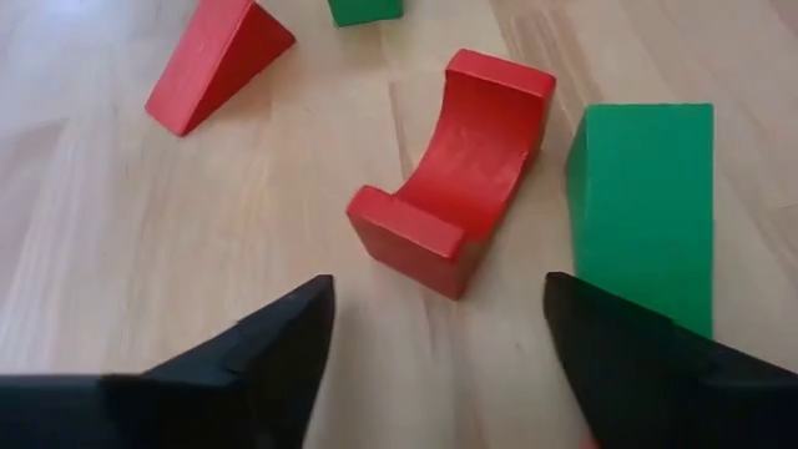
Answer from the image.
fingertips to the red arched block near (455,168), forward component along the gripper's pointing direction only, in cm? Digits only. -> 2.0
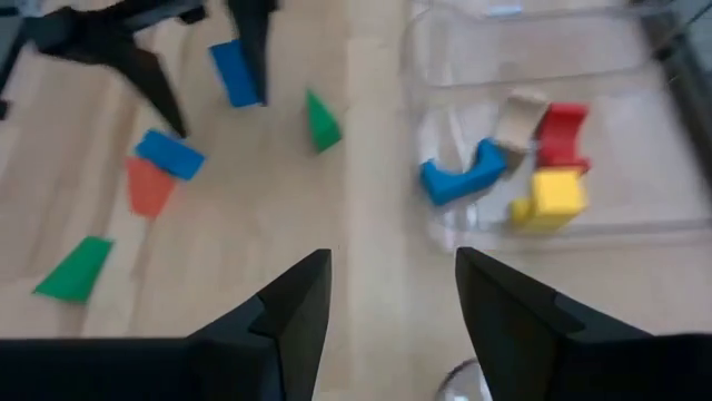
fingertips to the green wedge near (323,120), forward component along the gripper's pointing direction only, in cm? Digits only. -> 23.7
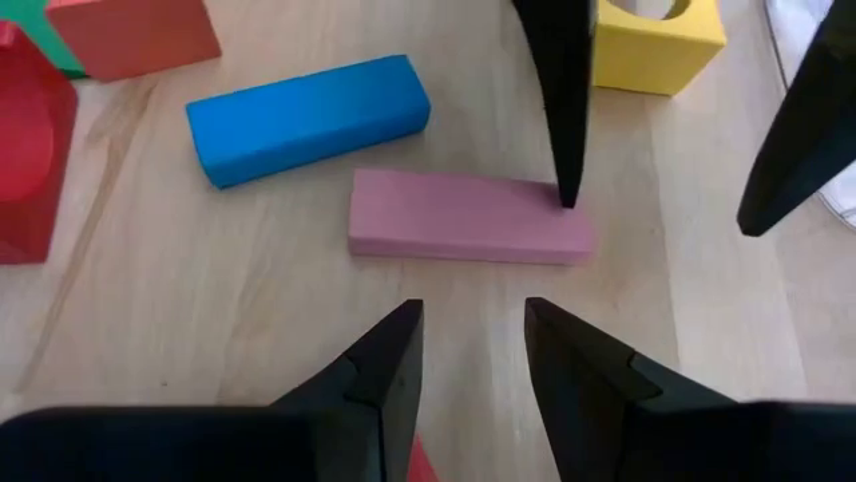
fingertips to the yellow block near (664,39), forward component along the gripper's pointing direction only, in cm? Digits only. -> 7.9
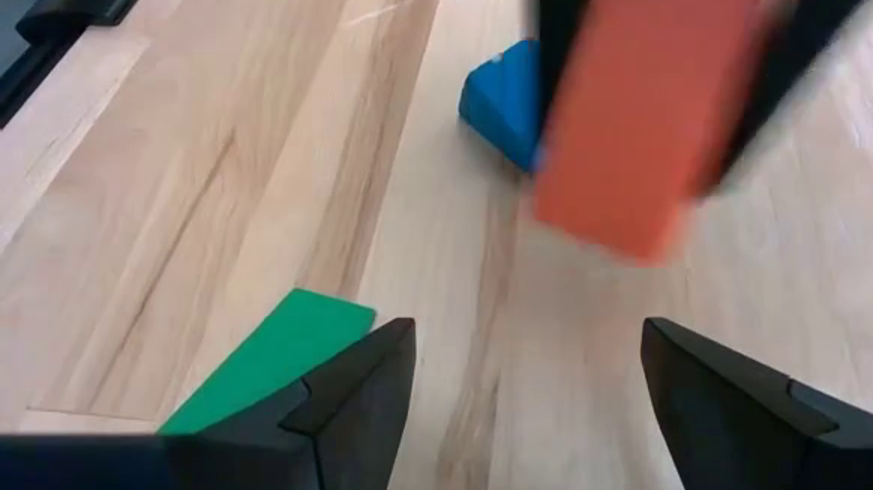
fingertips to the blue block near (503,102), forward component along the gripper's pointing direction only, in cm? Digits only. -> 6.8
